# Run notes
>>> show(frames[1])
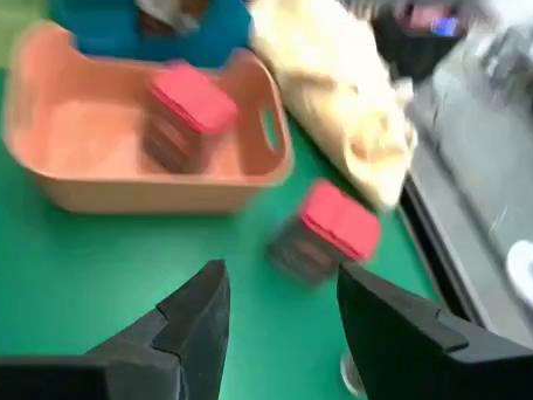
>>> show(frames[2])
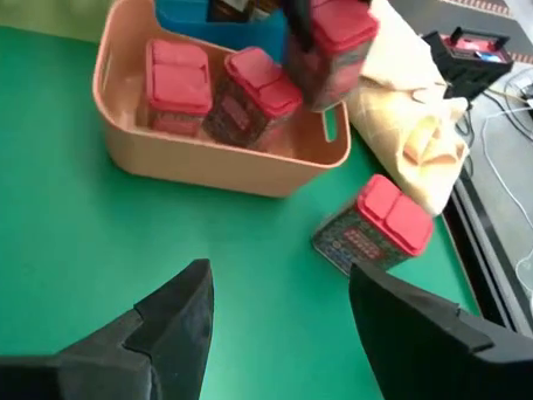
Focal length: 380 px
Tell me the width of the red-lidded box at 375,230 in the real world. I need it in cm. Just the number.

6.3

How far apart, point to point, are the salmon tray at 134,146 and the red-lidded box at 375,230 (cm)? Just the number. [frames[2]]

19.5

